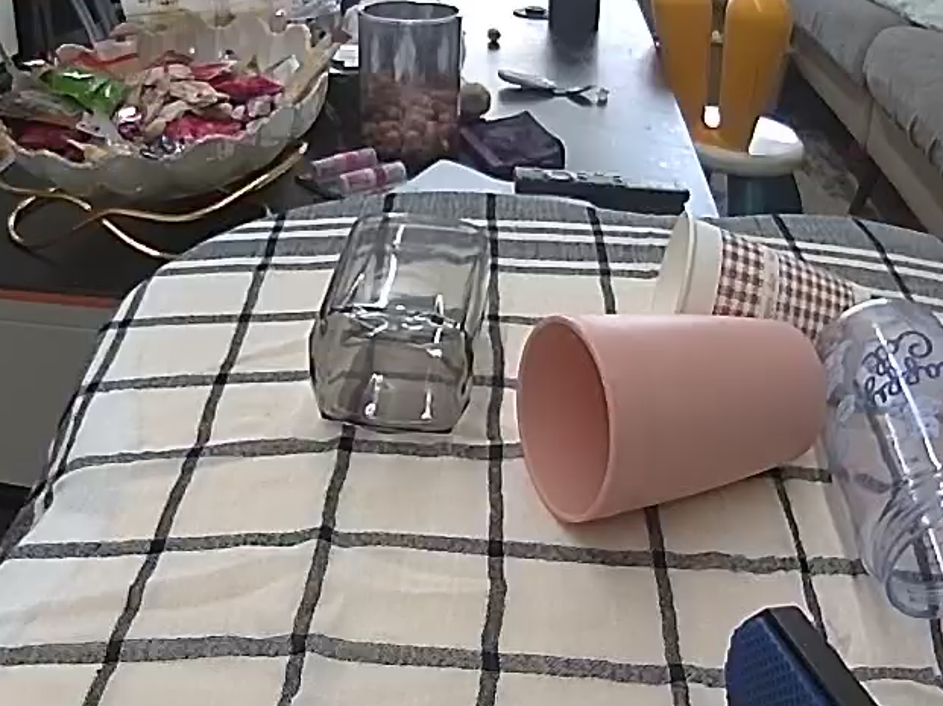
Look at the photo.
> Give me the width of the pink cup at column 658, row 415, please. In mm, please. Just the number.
64
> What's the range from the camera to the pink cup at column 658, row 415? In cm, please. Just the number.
29.9
